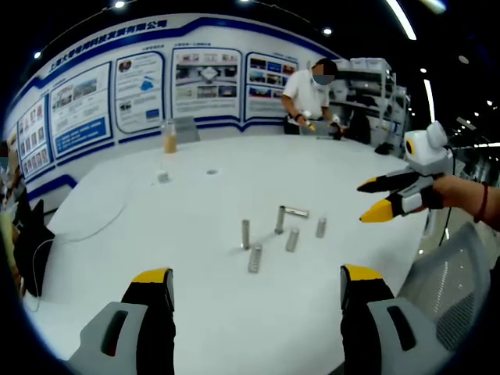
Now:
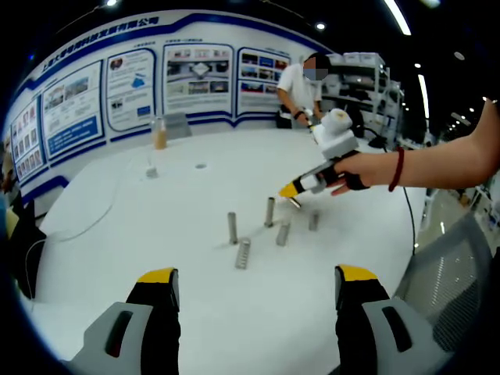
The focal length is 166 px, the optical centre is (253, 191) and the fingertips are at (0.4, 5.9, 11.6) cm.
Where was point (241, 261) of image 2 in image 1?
[252, 265]
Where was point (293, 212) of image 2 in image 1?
[302, 219]
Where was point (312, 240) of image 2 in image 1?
[320, 245]
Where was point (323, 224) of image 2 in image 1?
[329, 231]
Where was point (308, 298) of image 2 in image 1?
[315, 300]
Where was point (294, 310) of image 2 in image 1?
[302, 311]
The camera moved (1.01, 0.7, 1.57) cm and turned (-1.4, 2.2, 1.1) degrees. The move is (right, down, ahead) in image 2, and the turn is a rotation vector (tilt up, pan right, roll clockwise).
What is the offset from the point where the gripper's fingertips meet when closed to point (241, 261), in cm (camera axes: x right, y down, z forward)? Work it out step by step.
In image 1: (252, 265)
Lens distortion: small
With the camera's turn undone = (252, 265) rotated by (1.4, -2.2, -1.1) degrees = (247, 260)
Disparity in x = 247 - 241 = 6 px, too small to triangulate
Depth ≈ 22.6 cm
Right of the camera ≈ -1.9 cm
Down from the camera ≈ 10.1 cm
Offset = (right, down, depth) - fingertips = (-1.9, 10.1, 22.6) - (0.4, 5.9, 11.6) = (-2.3, 4.2, 11.0) cm
If I closed now, would that point be between the fingertips? no
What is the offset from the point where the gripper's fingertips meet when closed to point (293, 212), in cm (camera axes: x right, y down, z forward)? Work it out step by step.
In image 1: (302, 219)
Lens distortion: small
With the camera's turn undone = (302, 219) rotated by (1.4, -2.2, -1.1) degrees = (295, 214)
Disparity in x = 295 - 293 = 2 px, too small to triangulate
Depth ≈ 34.0 cm
Right of the camera = (x - centre x) · depth / focal length = (293 - 253) · 34.0 / 166 = 8.2 cm
Down from the camera = (y - centre y) · depth / focal length = (212 - 191) · 34.0 / 166 = 4.3 cm
Offset = (right, down, depth) - fingertips = (8.2, 4.3, 34.0) - (0.4, 5.9, 11.6) = (7.8, -1.6, 22.4) cm
If I closed now, would that point be between the fingertips? no
